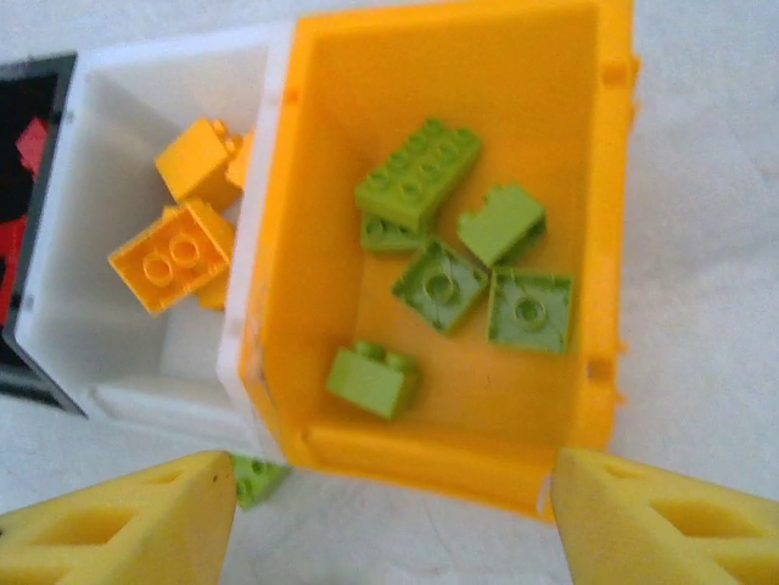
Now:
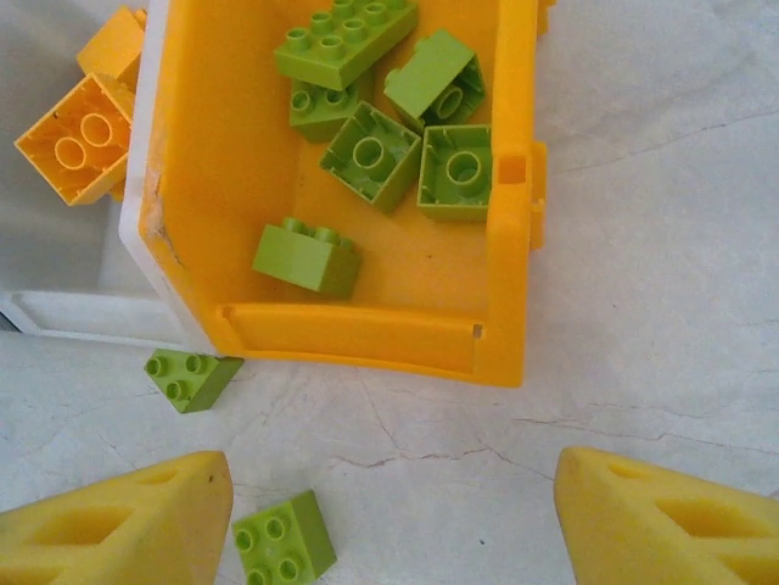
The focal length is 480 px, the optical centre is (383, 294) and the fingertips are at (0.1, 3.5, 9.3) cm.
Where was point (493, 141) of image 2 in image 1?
[583, 340]
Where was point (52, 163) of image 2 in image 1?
[141, 279]
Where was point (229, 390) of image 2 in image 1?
[286, 485]
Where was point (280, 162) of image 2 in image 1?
[349, 281]
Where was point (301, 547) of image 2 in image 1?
out of view
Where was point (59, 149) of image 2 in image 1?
[147, 266]
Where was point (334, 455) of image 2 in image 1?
[388, 559]
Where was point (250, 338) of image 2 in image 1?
[321, 455]
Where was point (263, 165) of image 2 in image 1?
[337, 288]
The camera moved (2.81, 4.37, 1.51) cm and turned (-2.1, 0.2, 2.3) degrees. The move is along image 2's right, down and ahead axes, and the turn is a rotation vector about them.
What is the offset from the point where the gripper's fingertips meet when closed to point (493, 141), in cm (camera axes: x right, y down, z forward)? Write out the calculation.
In image 1: (583, 340)
Lens distortion: small
Without the rotation = (583, 340) rotated by (2.1, -0.2, -2.3) degrees = (582, 314)
Shift in y = 314 - 141 = 173 px
Pixels from centre = 314 - 294 = 20 px
Depth = (focal length × move down - pixels from centre × move ahead) / shift = (480 × 4.37 - 20 × 1.51) / 173 = (2097.6 - 30.2) / 173 = 2067.4 / 173 = 12.0 cm
Right of the camera = (x - centre x) × depth / focal length = (493 - 383) × 12.0 / 480 = 2.8 cm
Down from the camera = (y - centre y) × depth / focal length = (141 - 294) × 12.0 / 480 = -3.8 cm
From the fingertips = (right, down, depth) - fingertips = (2.8, -3.8, 12.0) - (0.1, 3.5, 9.3) = (2.7, -7.3, 2.7) cm
Would closing now pinch that exact spot? no
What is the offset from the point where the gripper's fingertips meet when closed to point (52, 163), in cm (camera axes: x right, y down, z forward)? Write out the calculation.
In image 1: (141, 279)
Lens distortion: small
Without the rotation = (141, 279) rotated by (2.1, -0.2, -2.3) degrees = (138, 271)
Shift in y = 271 - 163 = 108 px
Pixels from centre = 271 - 294 = -23 px
Depth = (focal length × move down - pixels from centre × move ahead) / shift = (480 × 4.37 - (-23) × 1.51) / 108 = (2097.6 - (-34.73)) / 108 = 2132.33 / 108 = 19.7 cm
Right of the camera ≈ -13.8 cm
Down from the camera ≈ -5.4 cm
From the fingertips = (right, down, depth) - fingertips = (-13.8, -5.4, 19.7) - (0.1, 3.5, 9.3) = (-13.9, -8.9, 10.4) cm
Would closing now pinch that exact spot? no
